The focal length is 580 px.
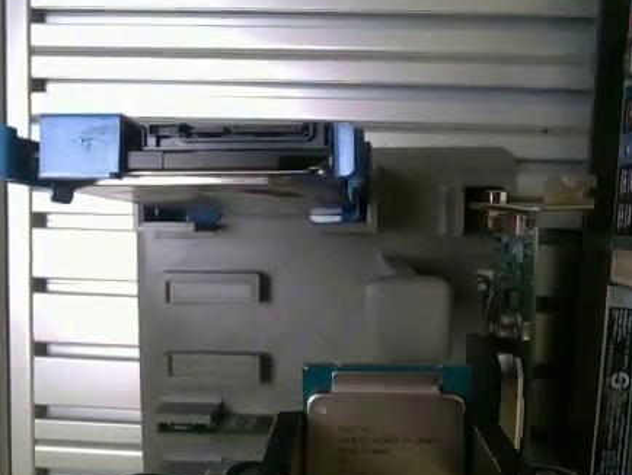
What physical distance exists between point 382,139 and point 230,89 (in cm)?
9.2

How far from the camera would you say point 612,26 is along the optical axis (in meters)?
0.299

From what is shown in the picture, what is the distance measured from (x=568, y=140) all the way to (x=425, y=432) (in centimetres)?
24.5

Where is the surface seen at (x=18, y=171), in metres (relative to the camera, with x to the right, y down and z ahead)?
(-0.093, -0.021, 0.182)

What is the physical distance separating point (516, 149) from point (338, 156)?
0.625 ft

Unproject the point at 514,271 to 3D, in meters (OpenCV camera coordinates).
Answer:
(0.092, 0.016, 0.262)

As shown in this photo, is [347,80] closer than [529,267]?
No

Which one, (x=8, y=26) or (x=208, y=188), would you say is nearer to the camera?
(x=208, y=188)

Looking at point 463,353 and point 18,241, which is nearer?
point 463,353

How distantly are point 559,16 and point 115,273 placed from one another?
295 mm

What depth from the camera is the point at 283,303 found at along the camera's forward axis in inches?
12.98

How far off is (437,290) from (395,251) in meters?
0.137

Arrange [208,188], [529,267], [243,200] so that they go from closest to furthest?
[208,188]
[529,267]
[243,200]

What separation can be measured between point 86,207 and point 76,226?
0.044ft

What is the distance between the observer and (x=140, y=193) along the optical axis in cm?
21.6

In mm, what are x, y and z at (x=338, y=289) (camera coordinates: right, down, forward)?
(13, 30, 327)

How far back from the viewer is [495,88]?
12.79 inches

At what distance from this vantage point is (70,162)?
0.591 ft

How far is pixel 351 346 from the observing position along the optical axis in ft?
1.072

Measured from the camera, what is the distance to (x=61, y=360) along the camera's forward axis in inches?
13.86

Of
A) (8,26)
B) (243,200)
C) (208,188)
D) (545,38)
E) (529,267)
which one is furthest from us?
(8,26)

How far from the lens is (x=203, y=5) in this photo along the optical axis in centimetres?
33.9

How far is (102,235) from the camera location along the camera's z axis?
0.348 metres
